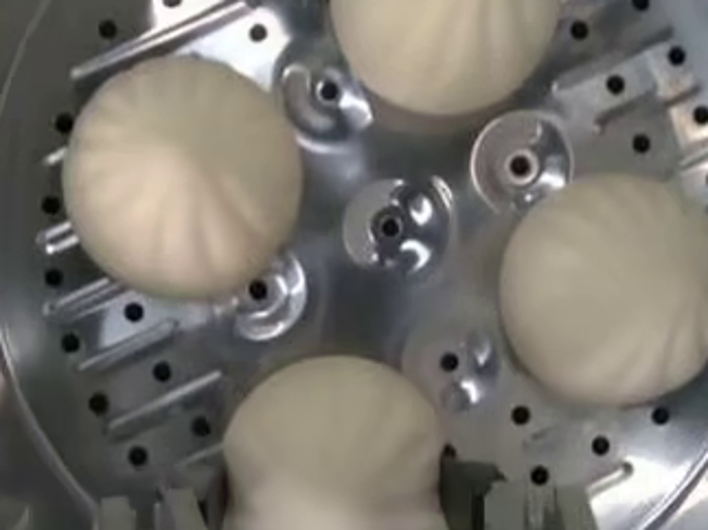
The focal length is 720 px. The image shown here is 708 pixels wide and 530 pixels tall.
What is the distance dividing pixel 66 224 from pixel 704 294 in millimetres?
208

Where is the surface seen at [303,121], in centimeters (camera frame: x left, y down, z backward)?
(1.8, -5.0, -25.9)

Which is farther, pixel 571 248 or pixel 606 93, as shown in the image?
pixel 606 93

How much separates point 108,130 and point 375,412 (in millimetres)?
118

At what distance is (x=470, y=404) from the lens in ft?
0.831

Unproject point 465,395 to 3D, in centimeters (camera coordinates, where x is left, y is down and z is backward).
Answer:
(-3.9, 4.6, -25.4)

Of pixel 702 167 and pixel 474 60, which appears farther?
pixel 702 167

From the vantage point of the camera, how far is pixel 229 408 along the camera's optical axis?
0.249 meters

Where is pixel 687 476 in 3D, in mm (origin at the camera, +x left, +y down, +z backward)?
(-118, 75, -256)

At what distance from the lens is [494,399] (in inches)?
9.97

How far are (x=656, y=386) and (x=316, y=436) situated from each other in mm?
104

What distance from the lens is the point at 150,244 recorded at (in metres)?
0.210

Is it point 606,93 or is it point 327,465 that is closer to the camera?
point 327,465

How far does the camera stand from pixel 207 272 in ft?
0.710

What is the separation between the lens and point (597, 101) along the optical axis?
0.266 m

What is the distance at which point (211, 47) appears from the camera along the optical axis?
0.845ft

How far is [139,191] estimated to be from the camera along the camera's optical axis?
205 mm

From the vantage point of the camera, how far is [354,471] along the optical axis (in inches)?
8.67

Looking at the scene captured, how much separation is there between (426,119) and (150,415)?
14.1 centimetres

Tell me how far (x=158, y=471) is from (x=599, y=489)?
156 mm

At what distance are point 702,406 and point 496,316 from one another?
0.080 metres
